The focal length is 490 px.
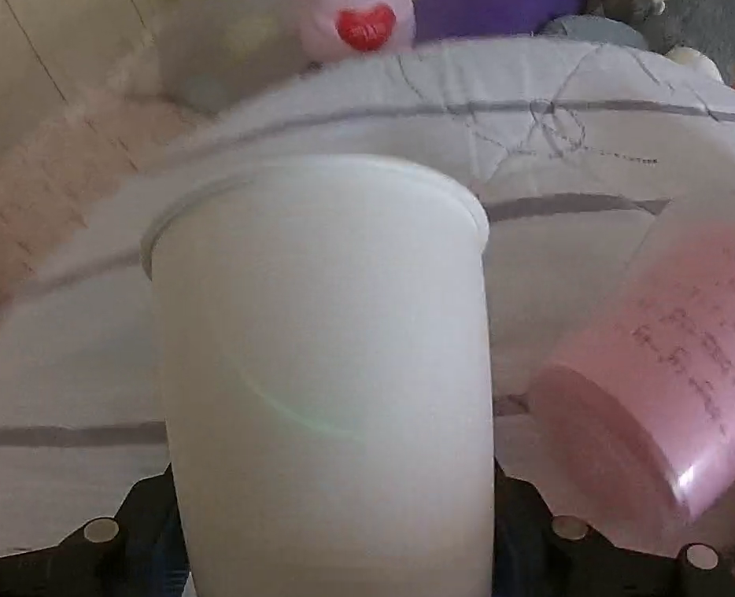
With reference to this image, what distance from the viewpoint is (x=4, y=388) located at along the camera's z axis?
0.499ft

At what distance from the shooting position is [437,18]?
1.664ft

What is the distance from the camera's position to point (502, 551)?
8.2 centimetres

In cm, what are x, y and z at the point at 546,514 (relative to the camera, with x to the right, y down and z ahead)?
(3.6, 4.2, 8.5)

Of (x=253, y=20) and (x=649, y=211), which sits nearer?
(x=649, y=211)

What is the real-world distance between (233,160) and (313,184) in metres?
0.13

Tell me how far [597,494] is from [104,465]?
0.491 feet

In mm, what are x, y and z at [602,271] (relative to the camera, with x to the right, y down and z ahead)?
(82, -10, 156)

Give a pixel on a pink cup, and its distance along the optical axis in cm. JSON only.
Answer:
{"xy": [703, 366], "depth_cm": 8.5}

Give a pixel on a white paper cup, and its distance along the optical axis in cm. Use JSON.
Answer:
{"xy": [325, 406], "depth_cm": 7.4}

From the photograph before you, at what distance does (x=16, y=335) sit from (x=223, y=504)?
0.16 m

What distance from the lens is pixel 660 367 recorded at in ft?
0.29

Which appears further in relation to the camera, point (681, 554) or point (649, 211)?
point (649, 211)

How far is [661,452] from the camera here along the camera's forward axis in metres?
0.08

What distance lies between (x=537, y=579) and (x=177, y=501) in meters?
0.07

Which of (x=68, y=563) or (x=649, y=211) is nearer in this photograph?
(x=68, y=563)

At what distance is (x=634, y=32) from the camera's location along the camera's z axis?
55.6 centimetres

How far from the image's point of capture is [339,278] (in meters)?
0.08

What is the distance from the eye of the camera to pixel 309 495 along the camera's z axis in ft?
0.23
